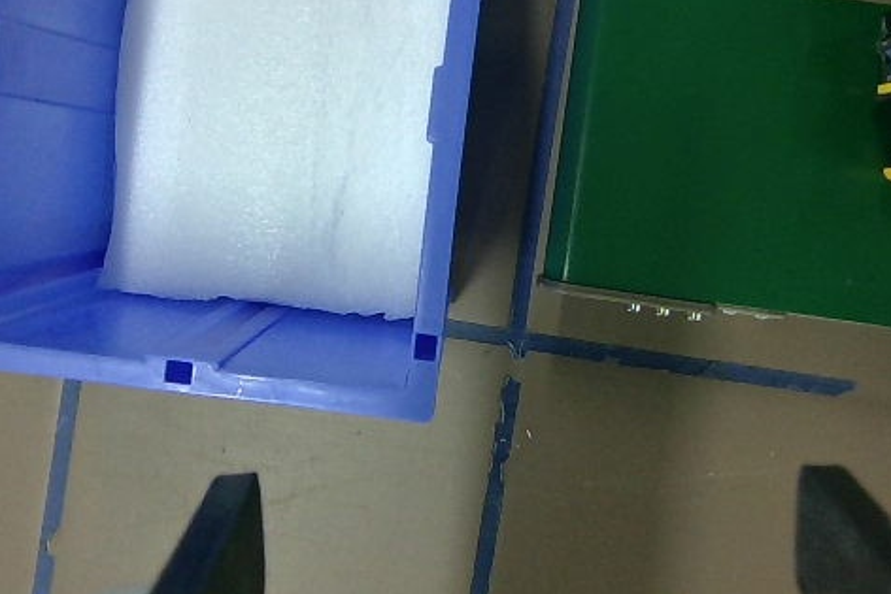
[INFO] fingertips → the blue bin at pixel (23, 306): 30.6 cm
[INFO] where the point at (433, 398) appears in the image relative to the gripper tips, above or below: above
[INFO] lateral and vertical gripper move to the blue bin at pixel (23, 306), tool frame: 20.5 cm to the left, 2.6 cm down
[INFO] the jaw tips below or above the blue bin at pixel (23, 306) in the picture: below
